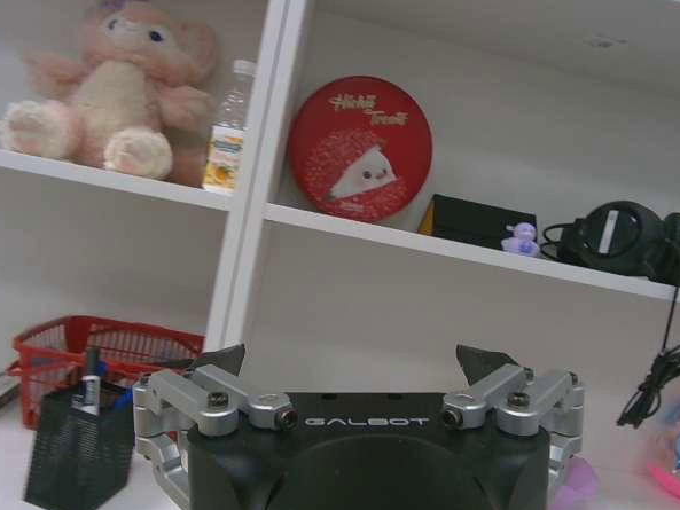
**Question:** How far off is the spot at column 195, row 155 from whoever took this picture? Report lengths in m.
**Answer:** ~0.655 m

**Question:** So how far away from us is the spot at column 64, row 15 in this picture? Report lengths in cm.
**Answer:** ~67.9 cm

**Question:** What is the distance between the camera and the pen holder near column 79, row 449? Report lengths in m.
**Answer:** ~0.443 m

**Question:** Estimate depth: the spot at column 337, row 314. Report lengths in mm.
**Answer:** ~760 mm

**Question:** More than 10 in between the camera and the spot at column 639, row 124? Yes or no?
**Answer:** yes

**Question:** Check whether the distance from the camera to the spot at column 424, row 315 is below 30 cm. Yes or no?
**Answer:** no

